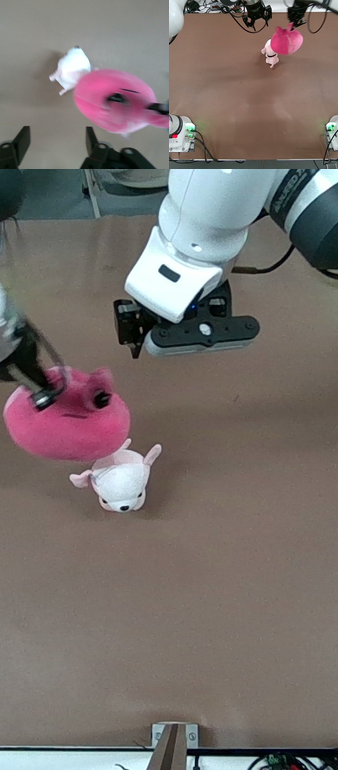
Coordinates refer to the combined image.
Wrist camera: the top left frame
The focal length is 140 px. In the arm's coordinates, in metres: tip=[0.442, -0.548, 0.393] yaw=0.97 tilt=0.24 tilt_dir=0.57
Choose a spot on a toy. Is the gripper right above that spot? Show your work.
Toy: at (114, 102)
Going straight down, the gripper lands at: (41, 84)
Offset right in the image ~ 0.159 m
Offset up in the image ~ -0.009 m
Image right, in the arm's axes = (cos(yaw), sin(yaw)) = (cos(0.97), sin(0.97)) = (0.565, 0.825)
Image up, in the arm's axes = (-sin(yaw), cos(yaw)) = (-0.825, 0.565)
Move = offset right * image right + offset up * image up = 0.159 * (0.565, 0.825) + (-0.009) * (-0.825, 0.565) = (0.097, 0.126) m
Goal = tip + move = (0.442, -0.548) + (0.097, 0.126) = (0.539, -0.422) m
Distance to move = sqrt(0.097**2 + 0.126**2) = 0.159 m
Lined up (within 0.02 m)? 0.159 >= 0.02, so no
